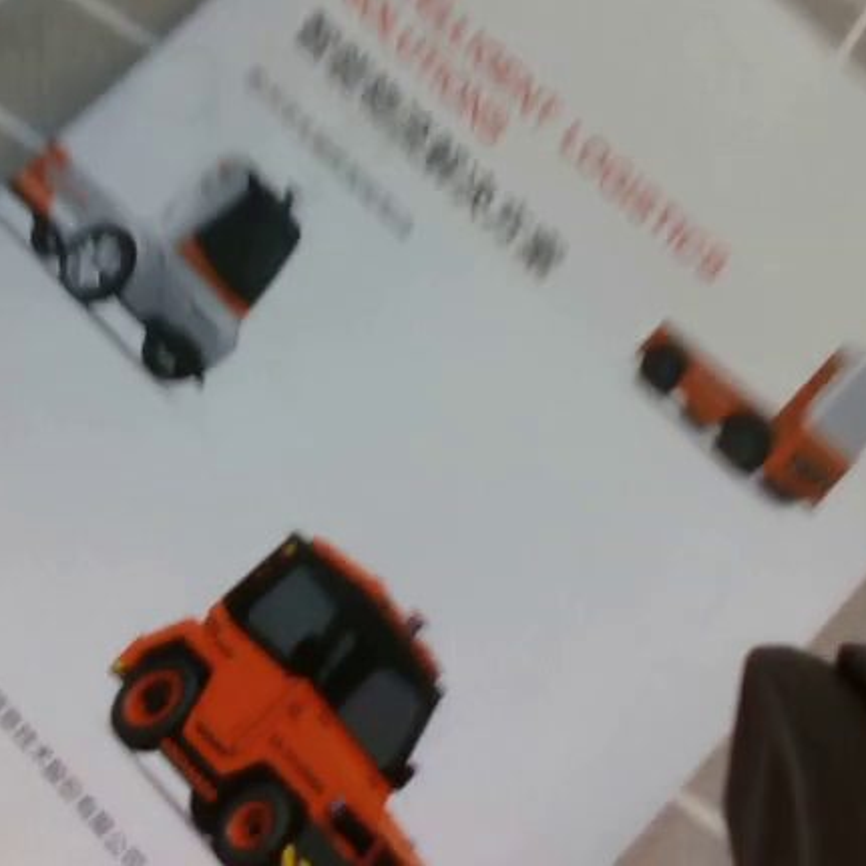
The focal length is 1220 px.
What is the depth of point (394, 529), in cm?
28.1
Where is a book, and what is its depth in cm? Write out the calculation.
Position in the image: (426, 424)
Edges: (87, 115), (684, 781)
Apparent size = √((684 − 87)² + (781 − 115)²) = 894 px
Real size ≈ 21.2 cm
Depth = focal length × real size / apparent size = 1220 × 21.2 / 894 = 28.9 cm
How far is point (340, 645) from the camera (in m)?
0.273
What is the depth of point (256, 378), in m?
0.290
